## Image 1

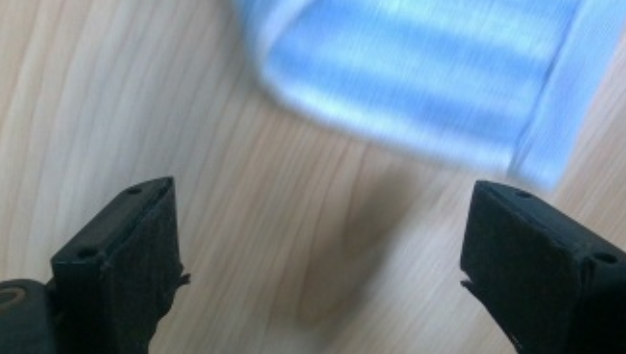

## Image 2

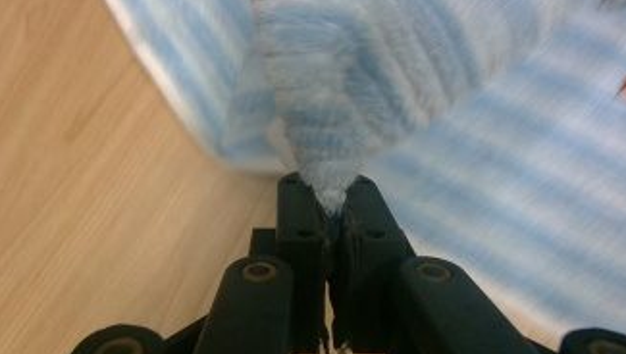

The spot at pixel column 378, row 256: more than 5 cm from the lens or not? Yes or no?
yes
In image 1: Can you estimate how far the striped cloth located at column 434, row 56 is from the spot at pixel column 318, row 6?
That's roughly 3.8 cm.
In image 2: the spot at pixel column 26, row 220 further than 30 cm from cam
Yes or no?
no
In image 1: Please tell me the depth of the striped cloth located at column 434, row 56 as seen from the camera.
The striped cloth located at column 434, row 56 sits about 13.0 cm away.
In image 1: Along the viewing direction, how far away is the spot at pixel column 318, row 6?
About 12.8 cm.
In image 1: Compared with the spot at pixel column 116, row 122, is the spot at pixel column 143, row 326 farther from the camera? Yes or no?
no
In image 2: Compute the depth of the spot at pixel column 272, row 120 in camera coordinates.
Roughly 19.1 cm from the viewpoint.
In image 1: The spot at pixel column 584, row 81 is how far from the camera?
About 13.1 cm from the camera.
